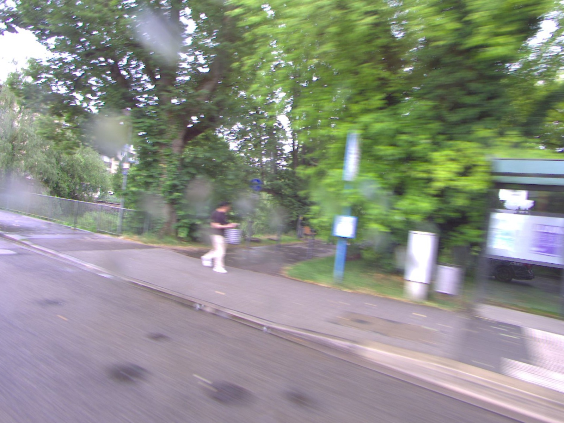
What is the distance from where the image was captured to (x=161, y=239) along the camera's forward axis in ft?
40.3

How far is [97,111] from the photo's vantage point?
16137 mm

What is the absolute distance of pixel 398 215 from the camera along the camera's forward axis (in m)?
7.55

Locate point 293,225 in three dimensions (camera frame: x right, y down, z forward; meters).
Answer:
(1.05, 1.14, 30.34)

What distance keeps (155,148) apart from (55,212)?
227 inches

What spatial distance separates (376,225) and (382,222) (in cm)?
166

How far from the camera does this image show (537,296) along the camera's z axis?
821 cm

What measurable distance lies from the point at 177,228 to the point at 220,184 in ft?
8.26

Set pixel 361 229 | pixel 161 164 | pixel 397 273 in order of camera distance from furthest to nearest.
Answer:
pixel 161 164
pixel 361 229
pixel 397 273

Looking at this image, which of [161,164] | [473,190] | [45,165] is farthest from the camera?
[45,165]

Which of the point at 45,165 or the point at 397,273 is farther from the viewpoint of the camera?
the point at 45,165

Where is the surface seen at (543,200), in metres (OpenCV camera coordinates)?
(6.52, -0.27, 8.55)

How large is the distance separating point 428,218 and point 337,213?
2431mm

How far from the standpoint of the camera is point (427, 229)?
813cm

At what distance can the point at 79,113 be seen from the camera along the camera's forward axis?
48.4 ft

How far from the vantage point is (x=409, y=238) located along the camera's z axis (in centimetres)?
878

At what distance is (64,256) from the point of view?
26.5ft

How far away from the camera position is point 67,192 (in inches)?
2183

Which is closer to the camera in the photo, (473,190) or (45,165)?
(473,190)

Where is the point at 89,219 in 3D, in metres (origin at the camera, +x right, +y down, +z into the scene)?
(-7.06, 0.30, 12.90)

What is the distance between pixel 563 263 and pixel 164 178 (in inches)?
458

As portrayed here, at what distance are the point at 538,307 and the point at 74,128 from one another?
18289 millimetres

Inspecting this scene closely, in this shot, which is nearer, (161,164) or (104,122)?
(161,164)
